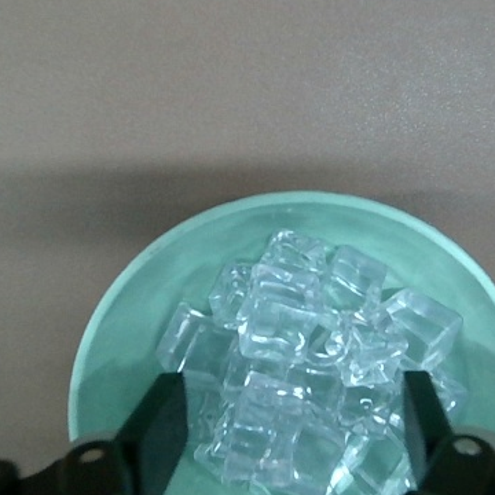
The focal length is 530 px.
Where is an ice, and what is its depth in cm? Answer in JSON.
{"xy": [425, 322], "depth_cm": 17.8}
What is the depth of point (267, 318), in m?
0.178
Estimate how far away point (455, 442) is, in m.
0.113
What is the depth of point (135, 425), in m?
0.124
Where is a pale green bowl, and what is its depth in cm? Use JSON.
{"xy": [116, 367], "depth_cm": 16.6}
